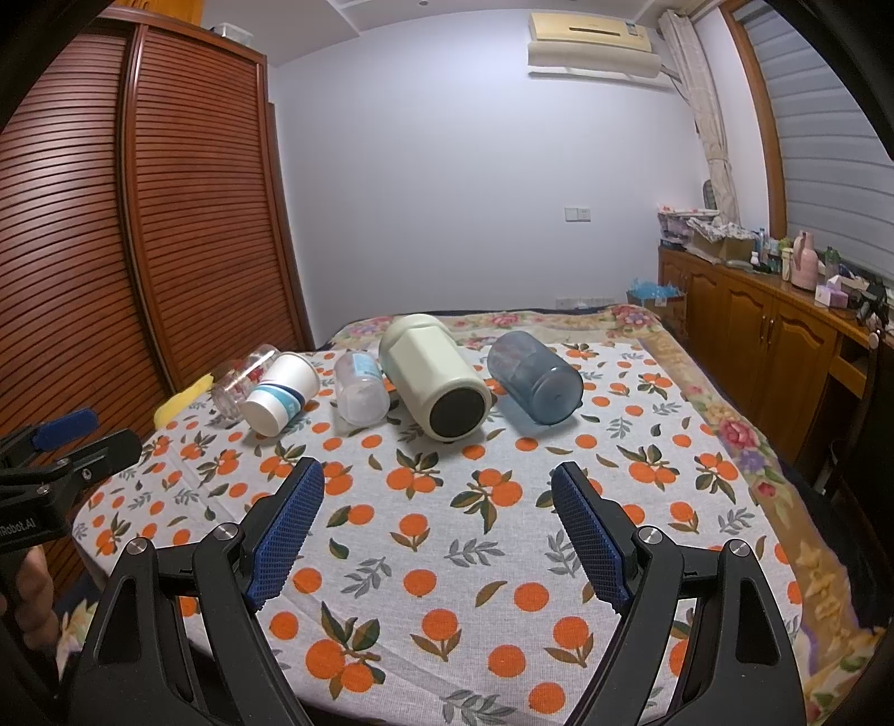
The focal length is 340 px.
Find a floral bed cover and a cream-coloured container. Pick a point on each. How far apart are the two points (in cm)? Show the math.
Floral bed cover: pixel (436, 598), depth: about 17.5 cm
Cream-coloured container: pixel (442, 391), depth: about 28.4 cm
Offset across the image: about 12.0 cm
Depth offset = 28.4 - 17.5 = 10.9 cm
Total distance = sqrt(offset across the image^2 + depth offset^2) = sqrt(12.0^2 + 10.9^2) = 16.2 cm
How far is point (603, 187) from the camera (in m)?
1.81
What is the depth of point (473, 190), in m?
1.96
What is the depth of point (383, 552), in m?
0.21
